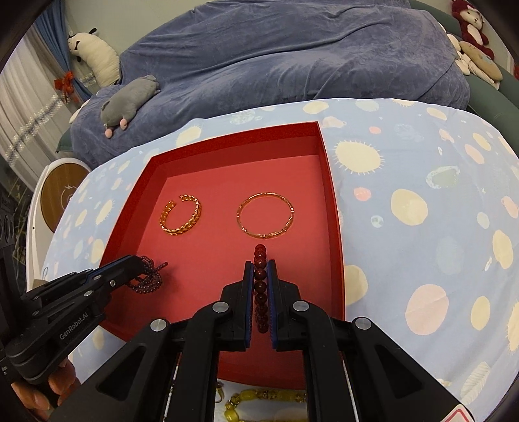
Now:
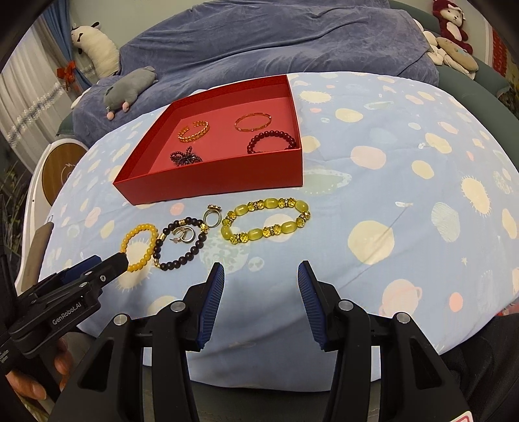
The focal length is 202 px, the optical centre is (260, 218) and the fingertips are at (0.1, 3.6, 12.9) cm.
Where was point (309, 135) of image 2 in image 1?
[353, 263]
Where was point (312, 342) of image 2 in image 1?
out of view
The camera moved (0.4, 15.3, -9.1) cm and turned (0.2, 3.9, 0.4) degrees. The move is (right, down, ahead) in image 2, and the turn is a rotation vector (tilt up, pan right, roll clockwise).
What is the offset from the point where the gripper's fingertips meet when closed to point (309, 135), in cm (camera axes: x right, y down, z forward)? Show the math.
Same point in image 1: (353, 263)
Lens distortion: too large to triangulate
Depth by eye: about 25.7 cm
Right of the camera: about 6.7 cm
Down from the camera: about -11.5 cm
Offset = (right, down, depth) - fingertips = (6.7, -11.5, 25.7) - (0.1, 3.6, 12.9) = (6.6, -15.1, 12.8) cm
Between the fingers? no
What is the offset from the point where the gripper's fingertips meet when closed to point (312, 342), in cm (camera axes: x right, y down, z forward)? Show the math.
Same point in image 1: out of view, so can't triangulate
Depth by eye: about 12.7 cm
Right of the camera: about 3.9 cm
Down from the camera: about 9.3 cm
Offset = (right, down, depth) - fingertips = (3.9, 9.3, 12.7) - (0.1, 3.6, 12.9) = (3.8, 5.7, -0.2) cm
Between the fingers? no
